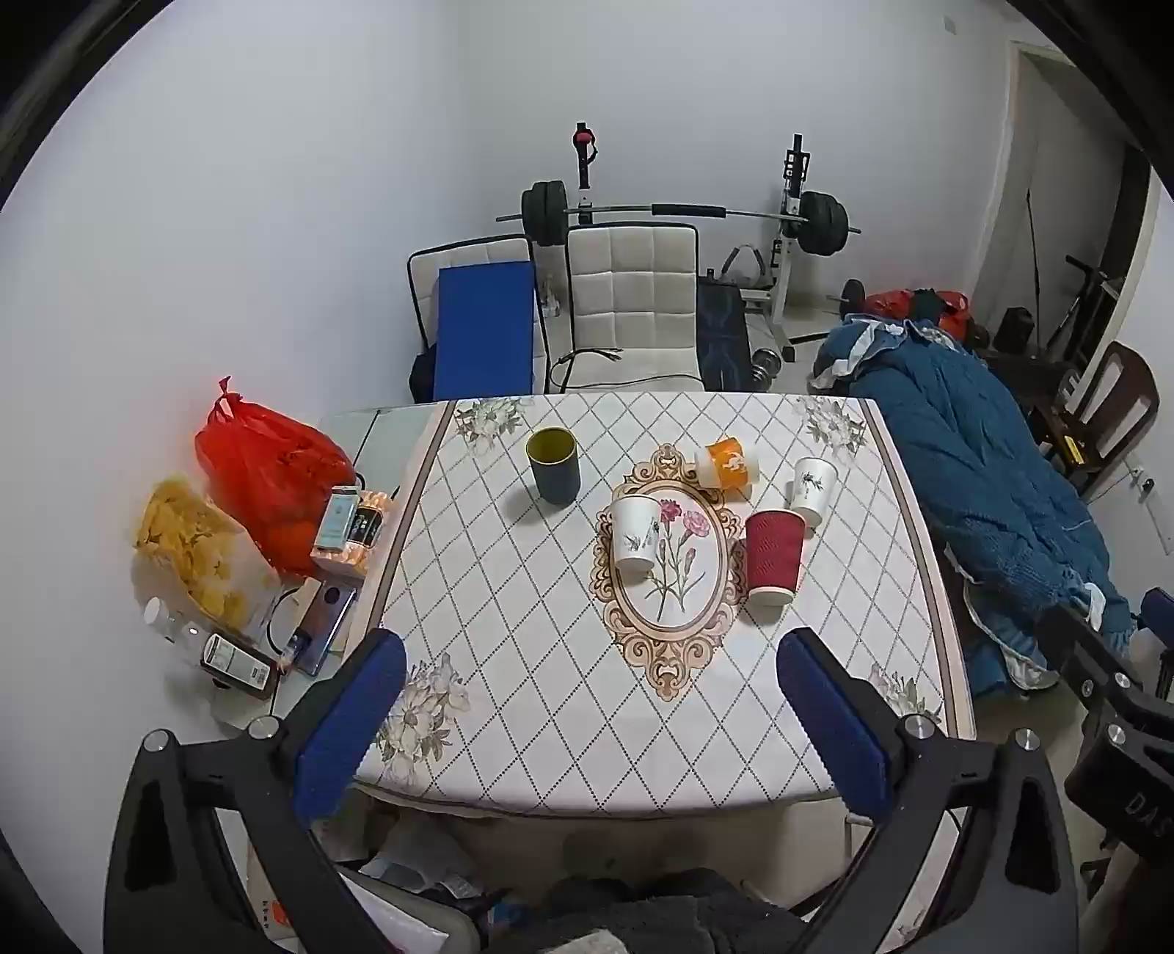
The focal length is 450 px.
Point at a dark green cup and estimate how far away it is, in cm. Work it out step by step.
Position in the image: (552, 452)
Endpoints: (548, 428), (561, 506)
Apparent size = sqrt((561 - 548)^2 + (506 - 428)^2) = 79 px
Physical size ≈ 12.1 cm
Distance = focal length * physical size / apparent size = 450 * 12.1 / 79 = 68.9 cm
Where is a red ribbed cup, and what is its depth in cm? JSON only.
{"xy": [772, 531], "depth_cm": 55.5}
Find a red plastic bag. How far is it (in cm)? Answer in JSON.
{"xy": [271, 468], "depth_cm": 58.3}
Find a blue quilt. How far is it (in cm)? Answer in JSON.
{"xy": [972, 435], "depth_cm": 117.2}
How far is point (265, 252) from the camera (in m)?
0.61
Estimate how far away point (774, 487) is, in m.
0.69
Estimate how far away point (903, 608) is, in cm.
53.7
